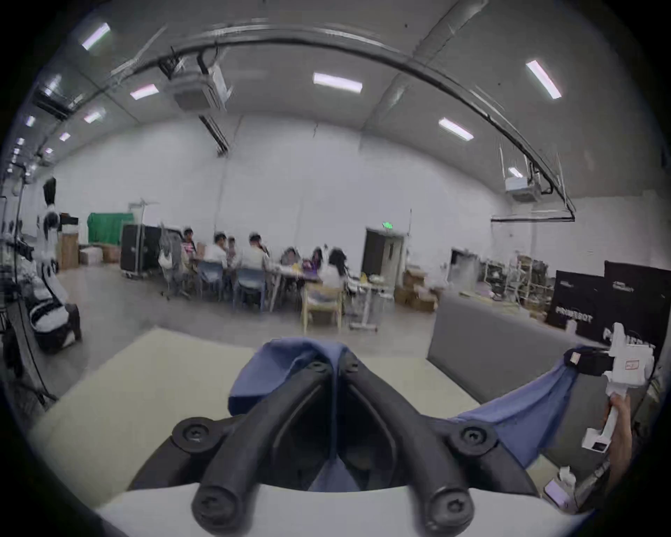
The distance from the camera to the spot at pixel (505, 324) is 73 centimeters.
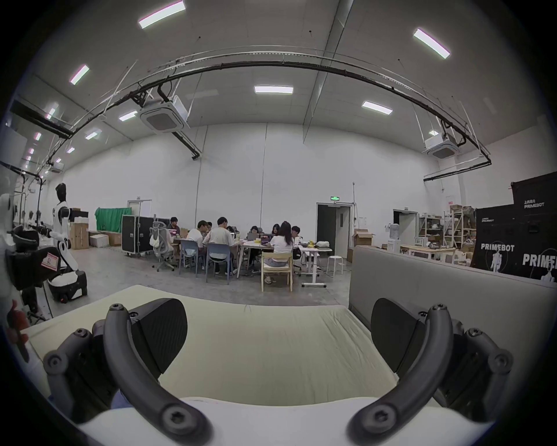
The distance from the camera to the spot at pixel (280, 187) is 611 centimeters.
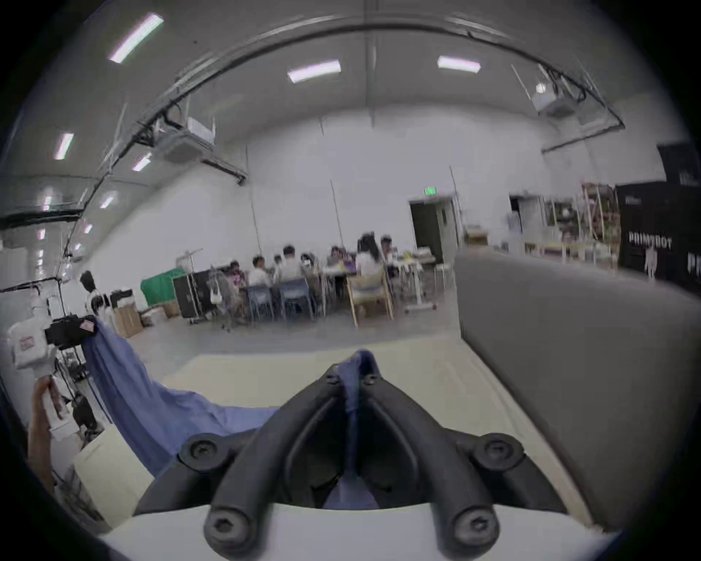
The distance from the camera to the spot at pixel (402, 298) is 391 centimeters.
